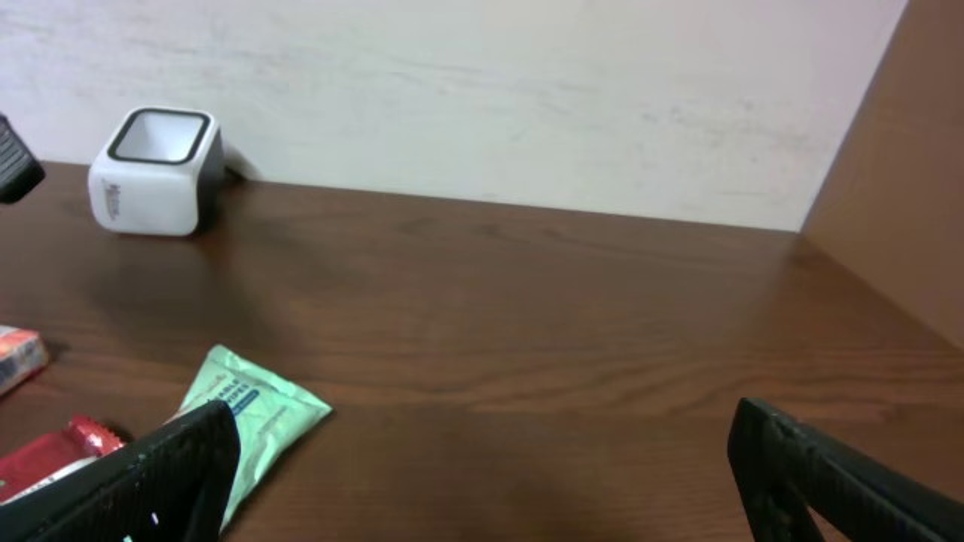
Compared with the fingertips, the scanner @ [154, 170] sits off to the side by 29 centimeters left.
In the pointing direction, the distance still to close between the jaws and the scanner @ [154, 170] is 35 centimeters.
